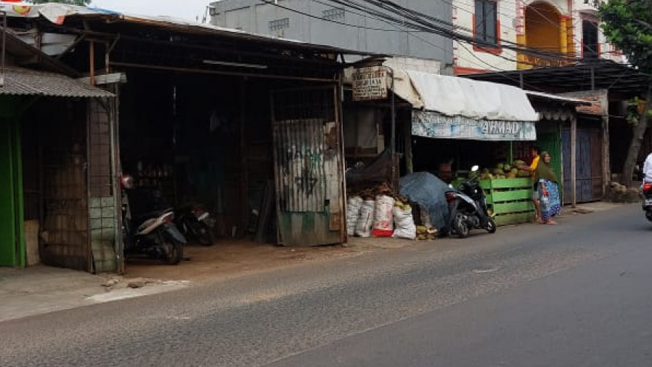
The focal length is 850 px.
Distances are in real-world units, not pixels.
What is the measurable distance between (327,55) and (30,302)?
7.20 metres

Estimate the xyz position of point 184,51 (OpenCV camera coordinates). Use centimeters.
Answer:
(-225, -210, 1356)

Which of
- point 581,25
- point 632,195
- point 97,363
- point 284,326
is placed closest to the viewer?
point 97,363

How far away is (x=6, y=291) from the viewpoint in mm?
10711

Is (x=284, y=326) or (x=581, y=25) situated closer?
(x=284, y=326)

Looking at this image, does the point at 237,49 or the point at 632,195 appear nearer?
the point at 237,49

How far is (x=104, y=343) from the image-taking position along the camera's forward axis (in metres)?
7.35

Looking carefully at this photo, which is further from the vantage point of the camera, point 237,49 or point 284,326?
point 237,49

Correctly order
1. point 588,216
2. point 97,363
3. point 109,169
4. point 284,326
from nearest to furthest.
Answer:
point 97,363
point 284,326
point 109,169
point 588,216

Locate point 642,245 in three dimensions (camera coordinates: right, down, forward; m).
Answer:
(4.96, 0.97, 13.15)

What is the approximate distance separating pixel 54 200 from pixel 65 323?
176 inches

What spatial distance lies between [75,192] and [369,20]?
65.3 feet

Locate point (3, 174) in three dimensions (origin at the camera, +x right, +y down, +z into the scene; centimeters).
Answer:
(-467, -13, 1242)

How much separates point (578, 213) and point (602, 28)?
324 inches

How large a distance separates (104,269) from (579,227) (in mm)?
9619

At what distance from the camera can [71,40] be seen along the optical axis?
12.3 meters

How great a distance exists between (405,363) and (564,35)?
28.7 meters

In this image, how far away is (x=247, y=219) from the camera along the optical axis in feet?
55.2

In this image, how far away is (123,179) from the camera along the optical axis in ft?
40.6

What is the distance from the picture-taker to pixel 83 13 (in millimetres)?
11474

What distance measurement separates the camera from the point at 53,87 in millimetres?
11021

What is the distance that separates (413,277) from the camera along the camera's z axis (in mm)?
10663

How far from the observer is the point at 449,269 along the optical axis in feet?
37.4
